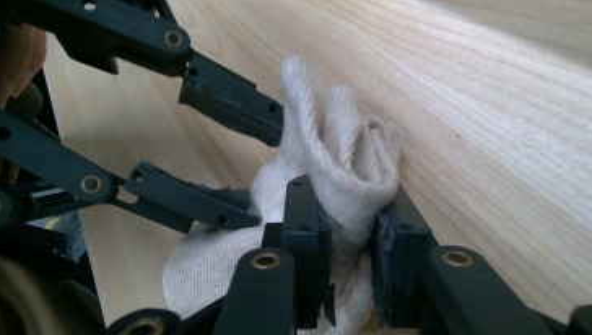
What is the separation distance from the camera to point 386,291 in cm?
7.2

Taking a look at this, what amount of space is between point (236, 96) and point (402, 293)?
0.079 metres

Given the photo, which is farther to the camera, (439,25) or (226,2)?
(226,2)

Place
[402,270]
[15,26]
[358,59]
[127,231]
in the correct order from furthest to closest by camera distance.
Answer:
[127,231] > [358,59] > [15,26] > [402,270]

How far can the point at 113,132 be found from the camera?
0.228 meters

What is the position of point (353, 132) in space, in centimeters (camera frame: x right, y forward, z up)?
(1.4, 8.8, 0.9)

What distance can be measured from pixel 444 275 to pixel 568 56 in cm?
9.3

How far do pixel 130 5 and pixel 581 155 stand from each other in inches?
5.32

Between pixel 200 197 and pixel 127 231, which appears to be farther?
pixel 127 231

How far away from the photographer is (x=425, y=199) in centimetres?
11.1

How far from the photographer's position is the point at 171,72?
0.392 ft

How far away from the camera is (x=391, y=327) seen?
0.239 feet

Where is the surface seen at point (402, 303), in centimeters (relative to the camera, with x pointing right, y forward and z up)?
(2.2, 7.1, -2.8)

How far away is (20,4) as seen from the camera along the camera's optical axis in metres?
0.102

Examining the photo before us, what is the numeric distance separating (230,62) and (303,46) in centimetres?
4.6

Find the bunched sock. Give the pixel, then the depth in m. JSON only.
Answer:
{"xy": [342, 158], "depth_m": 0.086}

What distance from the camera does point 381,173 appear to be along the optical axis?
0.084m

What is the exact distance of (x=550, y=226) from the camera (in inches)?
3.59
